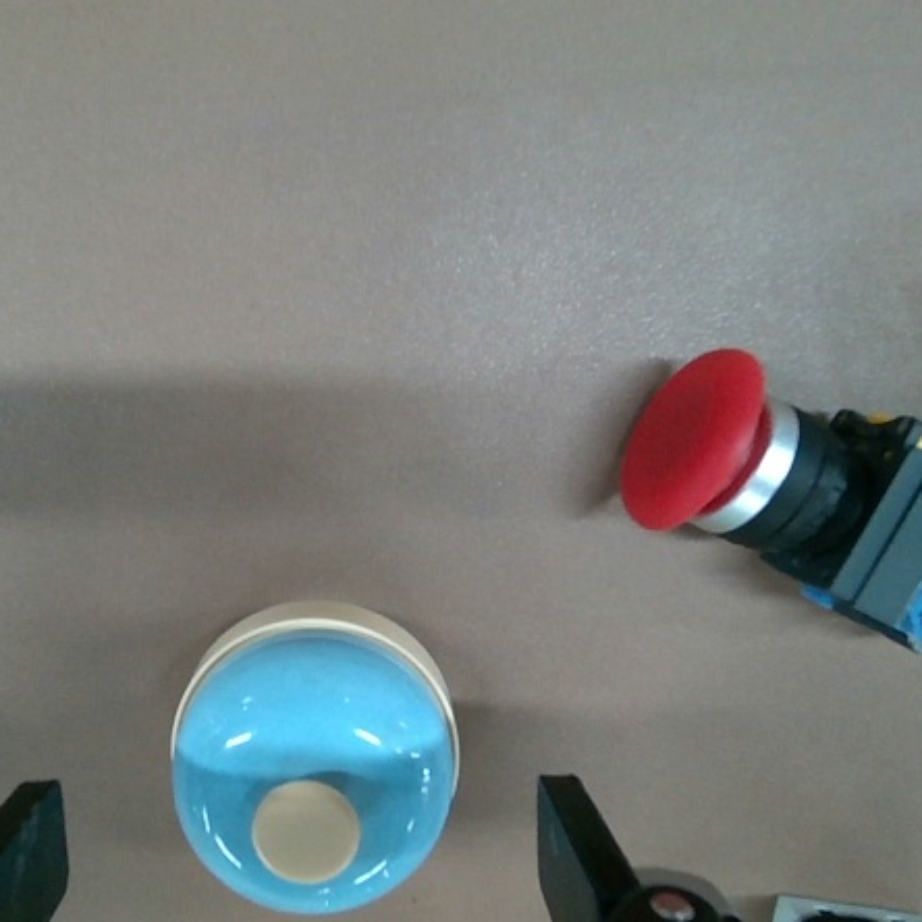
Input: Could you tell me the width of the bell?
Output: 5.7cm.
Input: What's the z-distance of the bell from the camera?
Output: 14.7cm.
Input: What's the camera's distance to the red mushroom button?
Output: 14.5cm.
